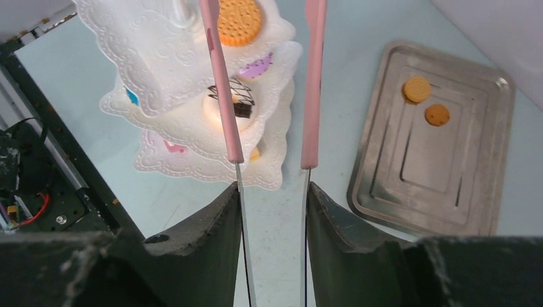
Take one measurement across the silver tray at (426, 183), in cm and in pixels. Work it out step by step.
Physical size ≈ 26.3 cm
Edge pixels: (364, 126), (505, 161)
Apparent size = √((505 − 364)² + (161 − 126)²) = 145 px
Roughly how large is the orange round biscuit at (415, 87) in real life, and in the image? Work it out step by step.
Physical size ≈ 4.8 cm
Edge pixels: (408, 80), (426, 98)
Apparent size = √((426 − 408)² + (98 − 80)²) = 25 px
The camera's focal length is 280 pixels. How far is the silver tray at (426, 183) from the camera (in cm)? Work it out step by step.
Depth = focal length × physical size / apparent size = 280 × 26.3 / 145 = 50.8 cm
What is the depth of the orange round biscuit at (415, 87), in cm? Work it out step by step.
Depth = focal length × physical size / apparent size = 280 × 4.8 / 25 = 53.8 cm
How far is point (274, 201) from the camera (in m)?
0.46
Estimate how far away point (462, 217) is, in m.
0.47
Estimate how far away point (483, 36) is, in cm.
52.1
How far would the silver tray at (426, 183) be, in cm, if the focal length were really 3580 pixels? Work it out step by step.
Depth = focal length × physical size / apparent size = 3580 × 26.3 / 145 = 649.3 cm
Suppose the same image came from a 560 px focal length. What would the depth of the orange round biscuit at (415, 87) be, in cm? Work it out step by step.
Depth = focal length × physical size / apparent size = 560 × 4.8 / 25 = 107.5 cm
